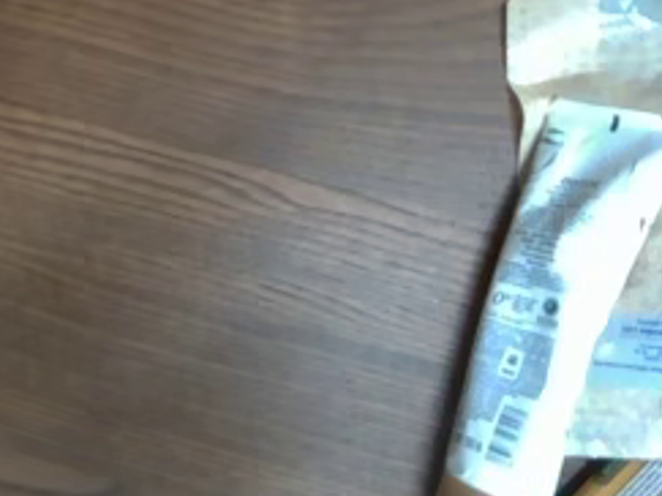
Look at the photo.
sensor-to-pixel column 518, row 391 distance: 40.1 cm
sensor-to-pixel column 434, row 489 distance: 44.0 cm
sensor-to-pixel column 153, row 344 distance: 43.0 cm
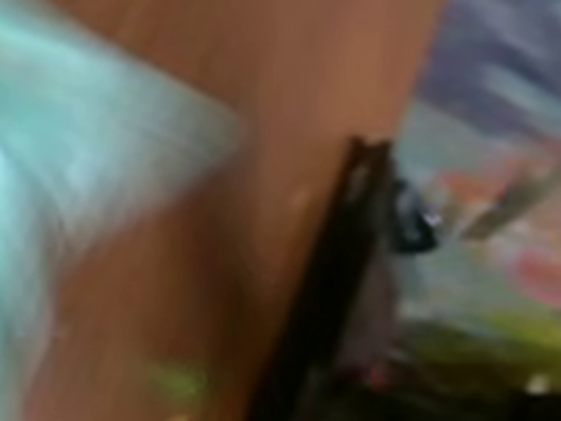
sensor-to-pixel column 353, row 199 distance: 46.1 cm
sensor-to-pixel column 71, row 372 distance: 26.3 cm
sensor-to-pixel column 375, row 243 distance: 45.6 cm
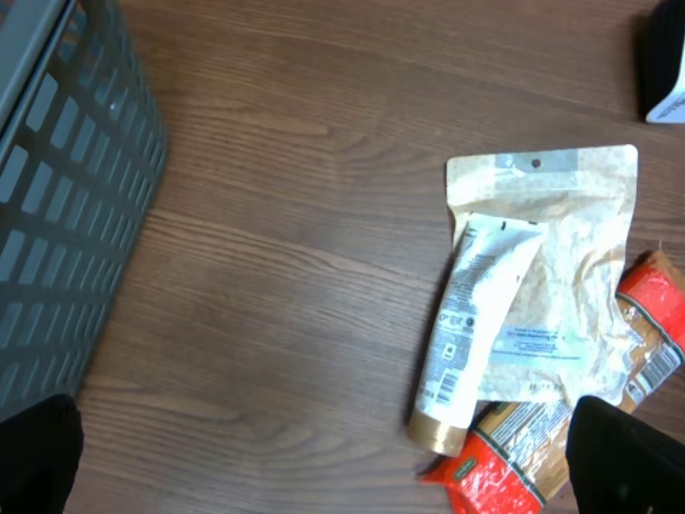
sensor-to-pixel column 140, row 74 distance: 31.0 cm
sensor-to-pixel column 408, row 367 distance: 43.5 cm
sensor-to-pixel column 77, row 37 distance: 21.9 cm
